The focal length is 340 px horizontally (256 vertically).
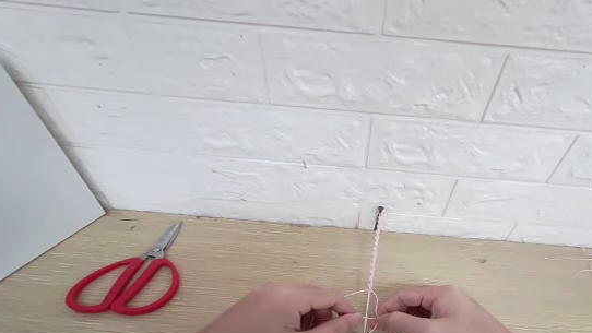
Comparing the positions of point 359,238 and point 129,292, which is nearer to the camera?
point 129,292

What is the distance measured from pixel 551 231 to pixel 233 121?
1.336 feet

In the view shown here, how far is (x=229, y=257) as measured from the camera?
392 millimetres

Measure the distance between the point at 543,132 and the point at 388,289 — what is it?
0.254m

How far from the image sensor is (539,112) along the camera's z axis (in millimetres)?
302

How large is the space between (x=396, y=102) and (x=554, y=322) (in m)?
0.323

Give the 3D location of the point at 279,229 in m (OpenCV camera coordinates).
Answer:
(-0.022, 0.105, 0.447)

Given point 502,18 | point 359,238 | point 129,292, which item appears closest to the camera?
point 502,18

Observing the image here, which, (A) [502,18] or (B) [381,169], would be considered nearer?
(A) [502,18]

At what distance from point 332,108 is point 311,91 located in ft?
0.083

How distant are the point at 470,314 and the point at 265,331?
154 mm

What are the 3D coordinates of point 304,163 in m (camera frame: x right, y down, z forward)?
(0.010, -0.003, 0.392)

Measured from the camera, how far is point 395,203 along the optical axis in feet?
1.303

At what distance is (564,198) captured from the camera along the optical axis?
0.344 meters

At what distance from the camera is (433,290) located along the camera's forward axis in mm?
246

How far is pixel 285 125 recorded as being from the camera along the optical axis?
36.8 centimetres

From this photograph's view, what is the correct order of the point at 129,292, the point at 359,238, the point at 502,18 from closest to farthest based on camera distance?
the point at 502,18
the point at 129,292
the point at 359,238

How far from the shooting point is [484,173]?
0.347 m

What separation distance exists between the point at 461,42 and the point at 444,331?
0.963 feet

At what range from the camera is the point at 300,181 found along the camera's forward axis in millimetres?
408

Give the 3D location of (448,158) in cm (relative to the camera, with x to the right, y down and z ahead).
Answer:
(15.7, -1.4, 34.8)

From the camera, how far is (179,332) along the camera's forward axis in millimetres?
296
